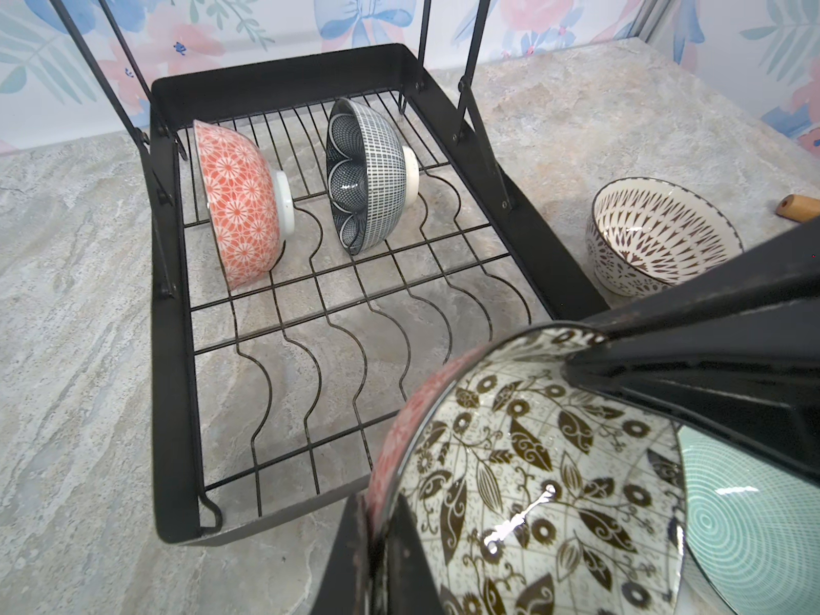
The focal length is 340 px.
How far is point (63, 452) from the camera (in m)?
0.241
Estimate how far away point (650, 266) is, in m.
0.315
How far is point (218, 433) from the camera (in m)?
0.246
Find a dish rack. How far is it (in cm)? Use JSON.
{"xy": [291, 362], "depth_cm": 27.2}
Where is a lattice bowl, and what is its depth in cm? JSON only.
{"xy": [660, 236], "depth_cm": 31.7}
